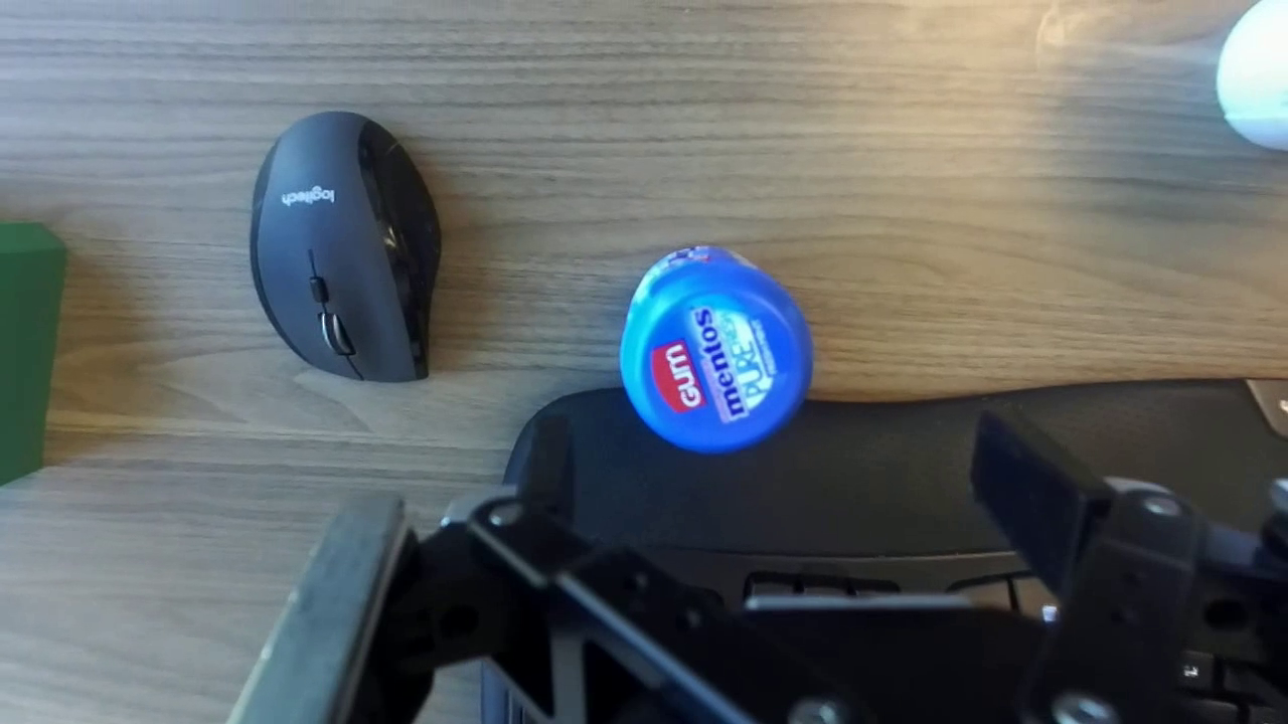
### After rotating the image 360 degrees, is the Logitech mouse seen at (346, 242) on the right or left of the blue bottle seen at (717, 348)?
left

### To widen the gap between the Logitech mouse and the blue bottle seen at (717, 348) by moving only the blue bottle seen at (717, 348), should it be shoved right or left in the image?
right

